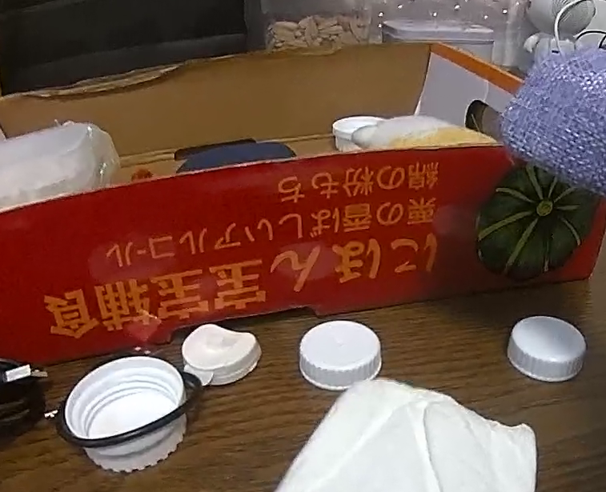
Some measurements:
Question: What distance separates the point at (483, 473) from the camera?
Answer: 130 mm.

Question: What distance separates the point at (573, 412) from the camera?
Answer: 186 mm.

Question: What distance separates the point at (222, 414) from the camera?
Answer: 196 mm.

Question: What distance separates the point at (242, 483) from the camera?
Answer: 170 mm.

Question: What distance separates the point at (583, 370) from the camera?
Answer: 205 mm.

Question: What distance separates the point at (449, 233) from the camera?
Answer: 230 mm.

